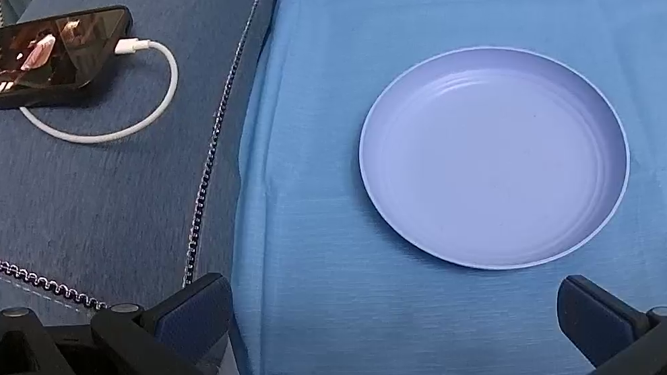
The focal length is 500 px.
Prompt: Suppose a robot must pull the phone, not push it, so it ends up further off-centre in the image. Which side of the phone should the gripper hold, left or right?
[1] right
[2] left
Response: [2]

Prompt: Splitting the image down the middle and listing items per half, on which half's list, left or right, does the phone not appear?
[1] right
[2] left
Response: [1]

